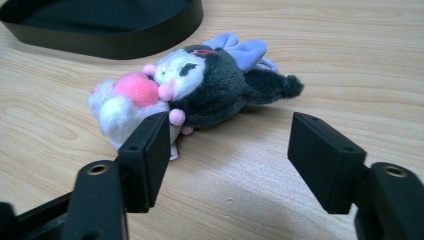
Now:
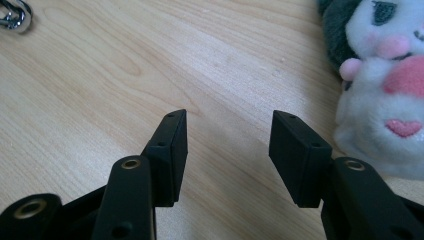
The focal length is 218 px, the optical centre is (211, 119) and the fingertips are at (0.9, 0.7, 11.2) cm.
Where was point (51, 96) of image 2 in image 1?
out of view
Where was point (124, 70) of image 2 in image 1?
[62, 137]
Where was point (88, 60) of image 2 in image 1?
[33, 136]
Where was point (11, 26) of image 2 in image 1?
out of view
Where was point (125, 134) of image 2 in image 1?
[57, 185]
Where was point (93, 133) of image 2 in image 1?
[28, 191]
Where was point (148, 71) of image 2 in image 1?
[82, 134]
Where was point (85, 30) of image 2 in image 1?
[34, 116]
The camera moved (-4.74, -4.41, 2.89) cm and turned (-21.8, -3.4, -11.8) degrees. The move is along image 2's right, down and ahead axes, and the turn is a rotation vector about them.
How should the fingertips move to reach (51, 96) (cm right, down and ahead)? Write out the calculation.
Same point in image 1: out of view, so can't triangulate
Estimated depth ≈ 14.2 cm
Right of the camera = (x − centre x) × depth / focal length = (51 − 211) × 14.2 / 218 = -10.4 cm
Down from the camera = (y − centre y) × depth / focal length = (96 − 119) × 14.2 / 218 = -1.5 cm
From the fingertips = (right, down, depth) − fingertips = (-10.4, -1.5, 14.2) − (0.9, 0.7, 11.2) = (-11.3, -2.2, 3.0) cm
Would the fingertips close on that exact spot? no
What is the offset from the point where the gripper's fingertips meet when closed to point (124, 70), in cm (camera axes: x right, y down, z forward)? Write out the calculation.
Same point in image 1: (62, 137)
Lens distortion: small
Corrected for the turn = (62, 137) rotated by (21.8, 3.4, 11.8) degrees = (79, 22)
Disparity in y = 22 − 70 = -48 px
Pixels from centre = 22 − 119 = -97 px
Depth = (focal length × move down − pixels from centre × move ahead) / disparity = (218 × (-4.41) − (-97) × 2.89) / (-48) = (-961.38 − (-280.33)) / (-48) = -681.05 / (-48) = 14.2 cm
Right of the camera = (x − centre x) × depth / focal length = (124 − 211) × 14.2 / 218 = -5.7 cm
Down from the camera = (y − centre y) × depth / focal length = (70 − 119) × 14.2 / 218 = -3.2 cm
From the fingertips = (right, down, depth) − fingertips = (-5.7, -3.2, 14.2) − (0.9, 0.7, 11.2) = (-6.6, -3.9, 3.0) cm
Would the fingertips close on that exact spot? no
